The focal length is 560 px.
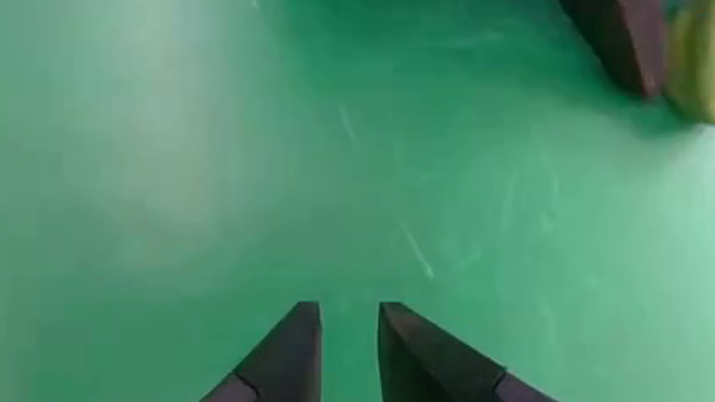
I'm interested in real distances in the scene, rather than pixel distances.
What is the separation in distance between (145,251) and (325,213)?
0.147 feet

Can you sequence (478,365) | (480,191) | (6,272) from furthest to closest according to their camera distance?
(480,191) → (6,272) → (478,365)

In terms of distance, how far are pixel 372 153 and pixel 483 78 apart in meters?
0.04

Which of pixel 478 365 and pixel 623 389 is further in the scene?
pixel 623 389

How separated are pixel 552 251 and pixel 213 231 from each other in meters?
0.09

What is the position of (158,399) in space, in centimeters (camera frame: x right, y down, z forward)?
(-4.7, 4.7, 12.6)

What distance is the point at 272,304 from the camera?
13.5 cm

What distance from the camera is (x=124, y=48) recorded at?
136mm

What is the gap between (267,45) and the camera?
0.474 feet

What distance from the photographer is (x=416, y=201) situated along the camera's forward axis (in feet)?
0.48

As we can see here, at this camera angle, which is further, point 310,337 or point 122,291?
point 122,291

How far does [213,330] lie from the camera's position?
0.13m

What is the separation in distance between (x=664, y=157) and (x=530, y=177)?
4.1 centimetres

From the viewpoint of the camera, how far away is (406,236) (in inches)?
5.71

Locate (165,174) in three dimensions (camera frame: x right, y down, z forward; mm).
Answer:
(-46, -6, 134)

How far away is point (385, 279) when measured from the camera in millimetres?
142

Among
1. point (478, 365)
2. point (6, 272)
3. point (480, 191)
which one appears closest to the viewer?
point (478, 365)

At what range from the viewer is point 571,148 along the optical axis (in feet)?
0.52

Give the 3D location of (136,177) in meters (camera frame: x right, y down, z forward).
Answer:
(-0.053, -0.006, 0.132)

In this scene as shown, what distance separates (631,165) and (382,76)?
0.07 meters

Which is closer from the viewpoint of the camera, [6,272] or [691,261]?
[6,272]

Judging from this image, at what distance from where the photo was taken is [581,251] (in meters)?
0.15
